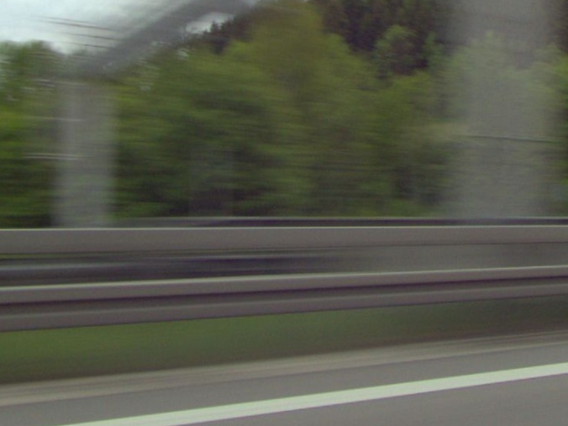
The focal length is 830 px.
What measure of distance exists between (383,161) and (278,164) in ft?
82.3

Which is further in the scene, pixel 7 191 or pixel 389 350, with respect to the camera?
pixel 7 191

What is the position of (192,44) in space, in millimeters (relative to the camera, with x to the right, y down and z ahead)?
(-2351, -4189, 21431)

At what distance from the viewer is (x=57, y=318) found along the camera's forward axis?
248 inches

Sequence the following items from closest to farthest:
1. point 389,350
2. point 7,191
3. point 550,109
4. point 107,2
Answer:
point 389,350 < point 107,2 < point 7,191 < point 550,109

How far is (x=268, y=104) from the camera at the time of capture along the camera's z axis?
42.3 meters

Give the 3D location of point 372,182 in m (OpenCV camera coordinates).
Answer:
(7.76, -2.54, 71.79)

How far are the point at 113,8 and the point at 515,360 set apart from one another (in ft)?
64.5

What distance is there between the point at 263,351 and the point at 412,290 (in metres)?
1.53

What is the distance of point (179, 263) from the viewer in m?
10.0

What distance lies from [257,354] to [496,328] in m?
2.73

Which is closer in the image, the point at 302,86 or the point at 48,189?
the point at 48,189

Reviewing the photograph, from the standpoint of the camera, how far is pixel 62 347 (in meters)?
7.08

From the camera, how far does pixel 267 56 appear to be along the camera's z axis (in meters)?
71.2

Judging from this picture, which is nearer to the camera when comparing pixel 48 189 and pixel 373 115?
pixel 48 189

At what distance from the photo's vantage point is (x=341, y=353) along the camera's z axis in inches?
302

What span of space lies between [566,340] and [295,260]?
3651mm

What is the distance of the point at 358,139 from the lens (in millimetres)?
70671

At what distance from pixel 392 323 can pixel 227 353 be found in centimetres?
190

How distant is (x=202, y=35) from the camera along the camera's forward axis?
2045cm

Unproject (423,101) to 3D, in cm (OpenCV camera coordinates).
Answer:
(1234, -954, 7264)

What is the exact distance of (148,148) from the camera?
41791mm

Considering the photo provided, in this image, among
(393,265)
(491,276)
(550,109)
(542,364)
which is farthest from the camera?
(550,109)
